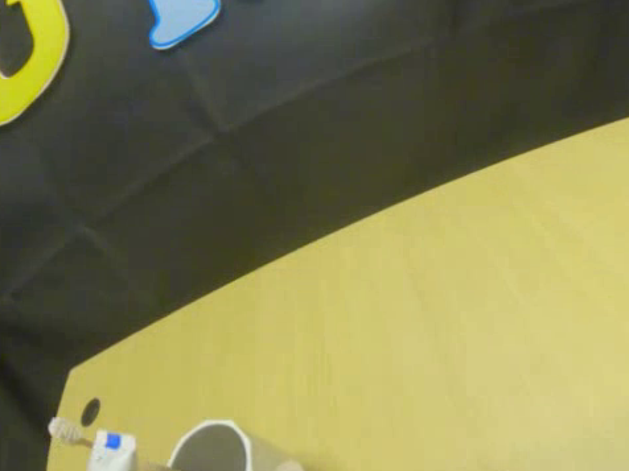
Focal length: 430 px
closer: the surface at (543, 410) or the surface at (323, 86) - The surface at (543, 410)
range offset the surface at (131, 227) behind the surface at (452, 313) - 338 millimetres
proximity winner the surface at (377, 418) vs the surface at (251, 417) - The surface at (377, 418)
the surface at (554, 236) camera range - 356 millimetres
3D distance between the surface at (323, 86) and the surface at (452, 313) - 392 millimetres
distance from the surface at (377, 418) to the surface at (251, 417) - 139 millimetres
